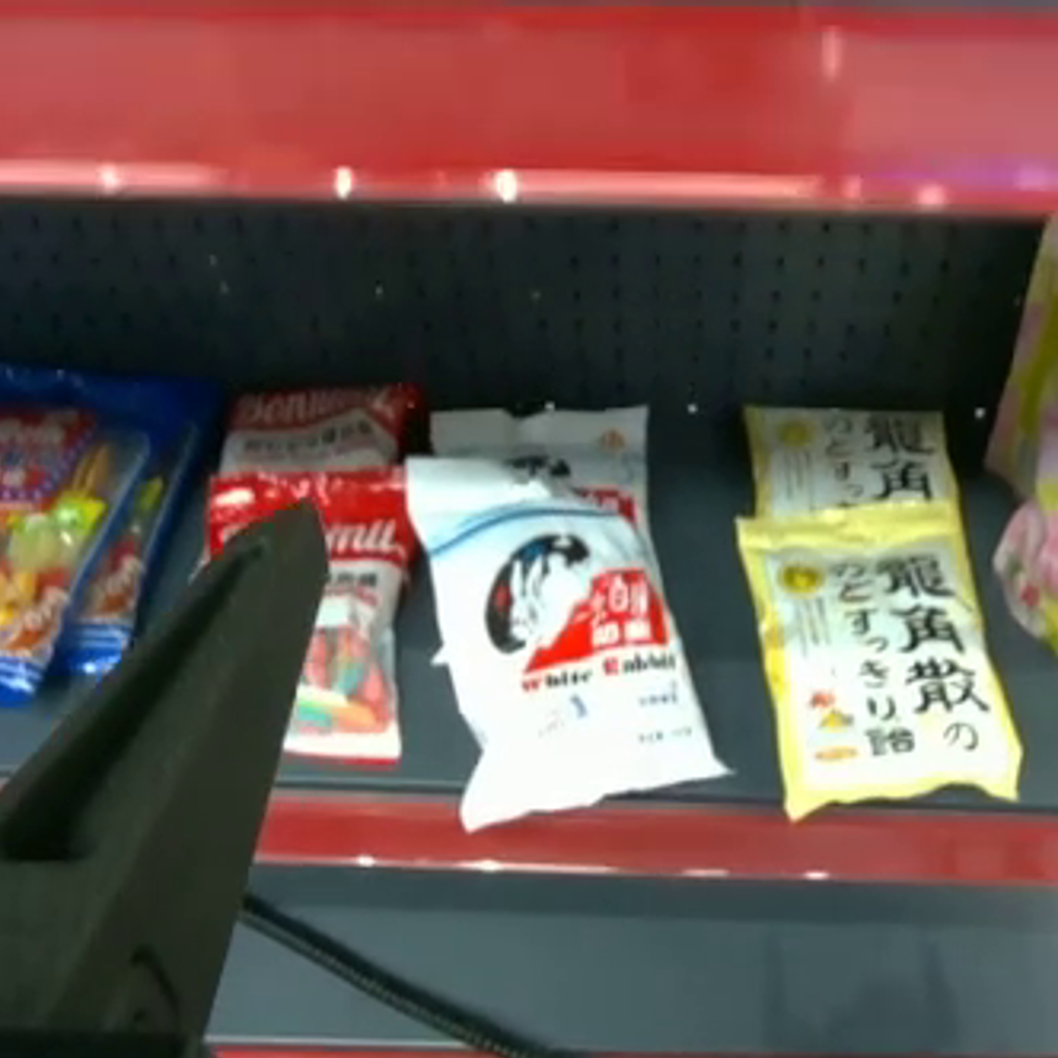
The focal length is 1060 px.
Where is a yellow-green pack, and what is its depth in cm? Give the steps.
Position in the image: (887, 689)
Opposite edges: (769, 678), (983, 641)
Size in pixels = √((983 - 769)² + (678 - 641)²) = 217 px
True size ≈ 10.2 cm
Distance = focal length · true size / size in pixels = 1060 · 10.2 / 217 = 49.8 cm
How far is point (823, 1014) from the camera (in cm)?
69.5
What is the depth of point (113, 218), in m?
0.52
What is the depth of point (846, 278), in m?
0.53
